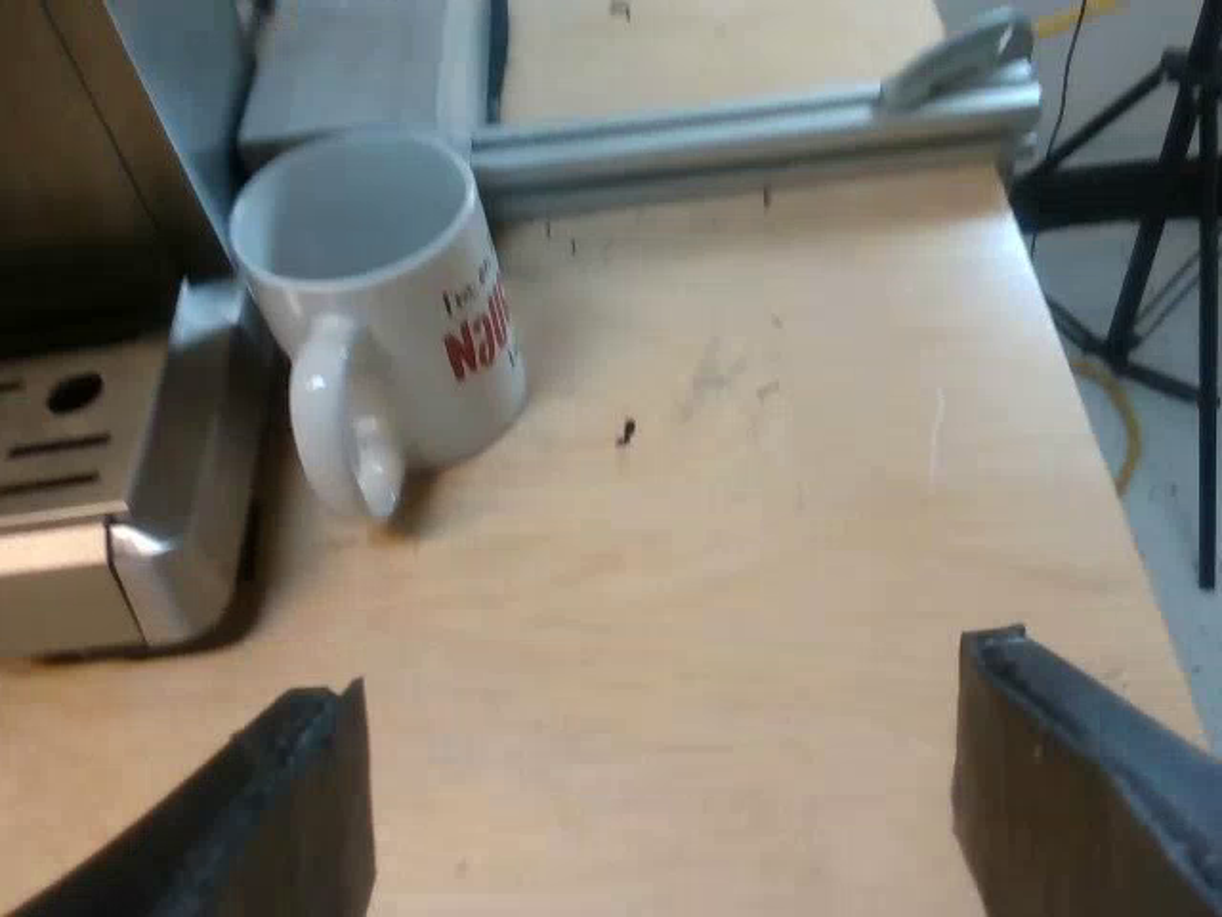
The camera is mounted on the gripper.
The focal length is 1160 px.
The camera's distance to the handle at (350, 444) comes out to 37.2 centimetres.
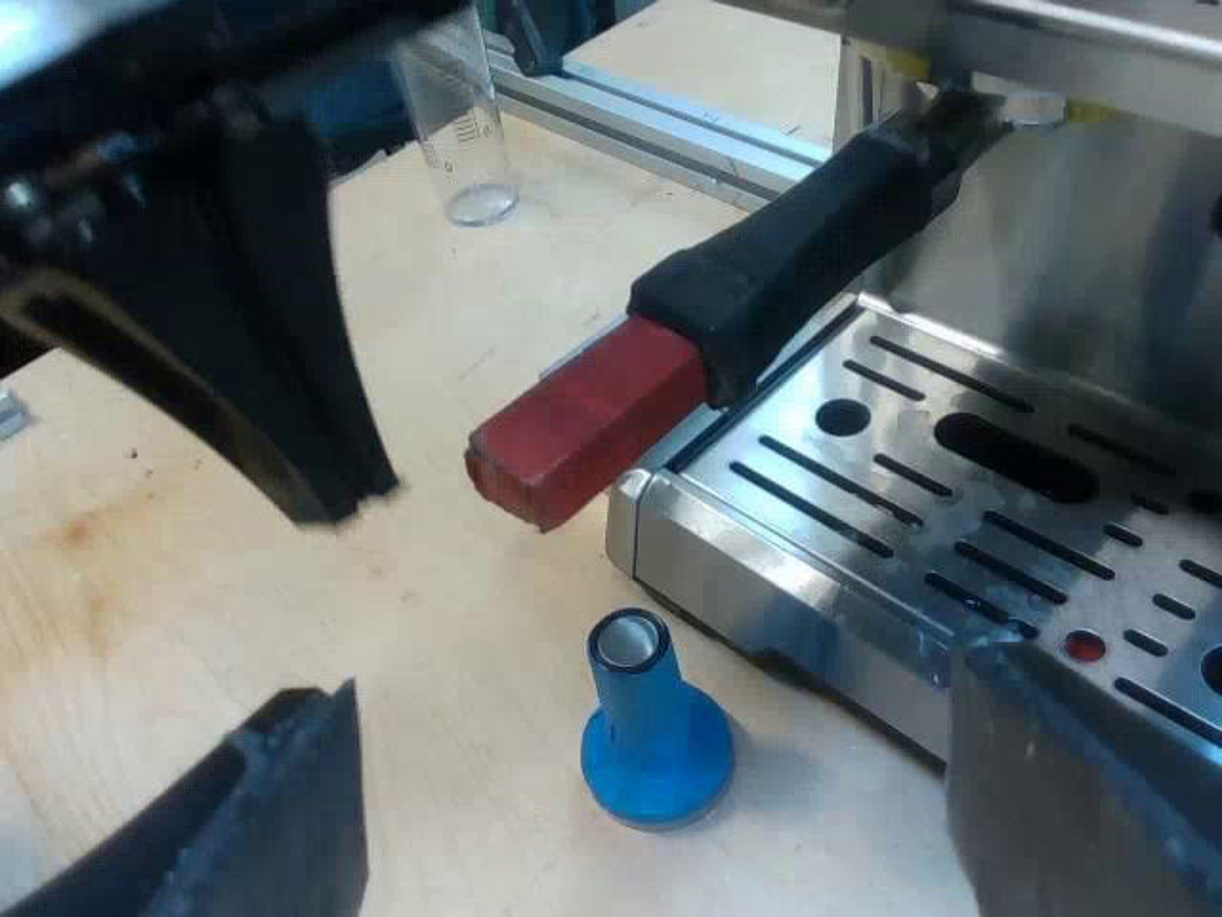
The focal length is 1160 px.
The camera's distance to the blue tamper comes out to 35.6 centimetres.
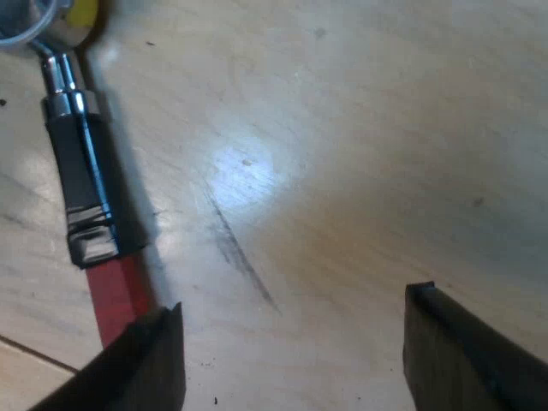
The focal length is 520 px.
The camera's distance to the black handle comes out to 25.0 centimetres.
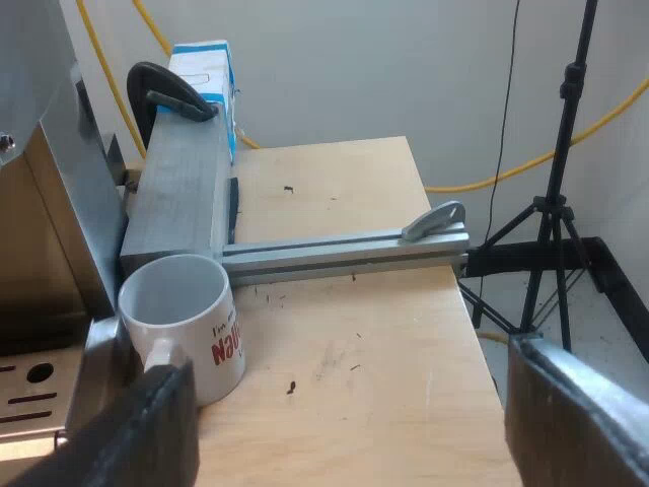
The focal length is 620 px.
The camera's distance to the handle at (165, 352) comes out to 43.3 centimetres.
